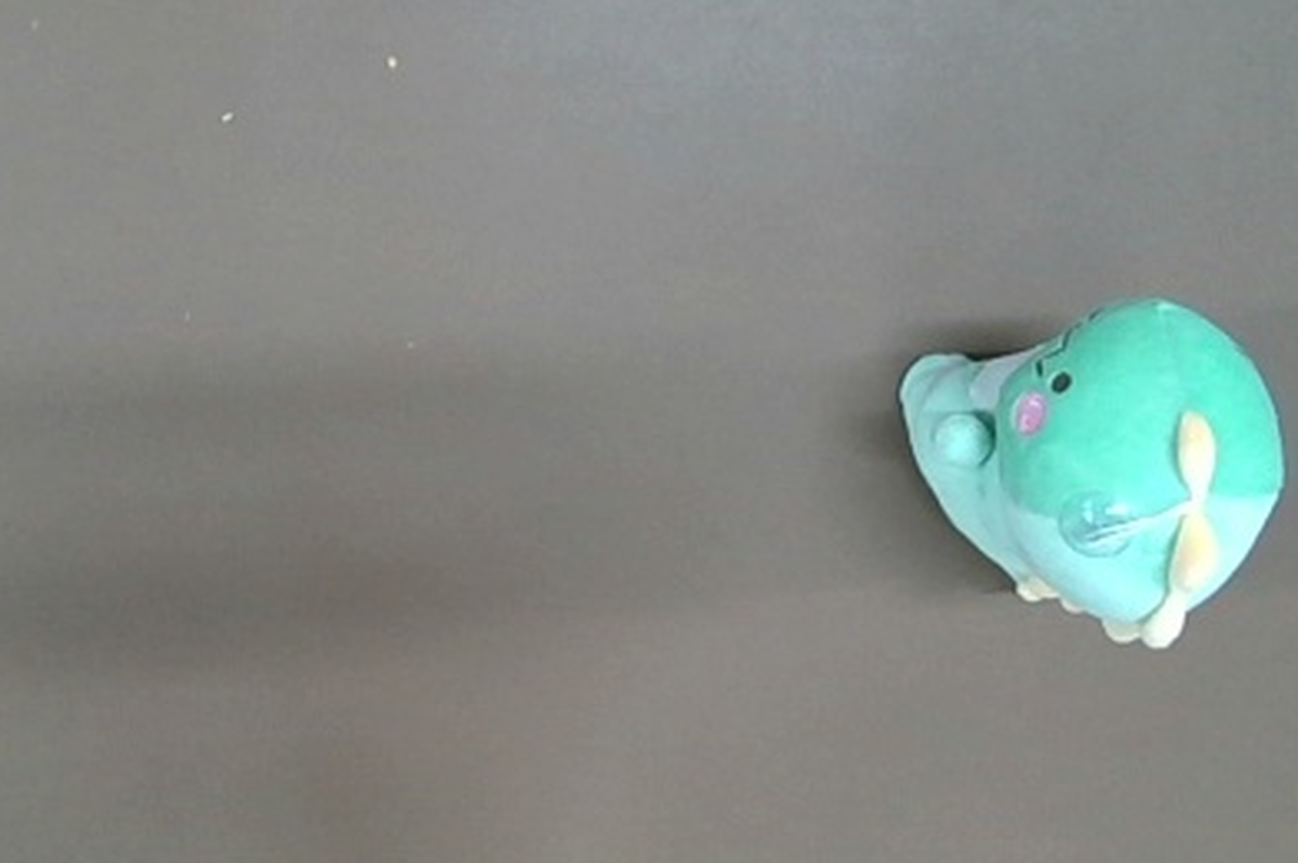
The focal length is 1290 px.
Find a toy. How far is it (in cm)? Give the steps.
Position in the image: (1107, 463)
Edges: (1014, 355), (1233, 574)
Span in the image = √((1233 − 1014)² + (574 − 355)²) = 310 px
Real span ≈ 11.6 cm
Depth = focal length × real span / span in the image = 1290 × 11.6 / 310 = 48.3 cm
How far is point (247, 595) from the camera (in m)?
0.668
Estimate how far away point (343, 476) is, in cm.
65.2
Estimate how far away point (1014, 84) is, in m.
0.601
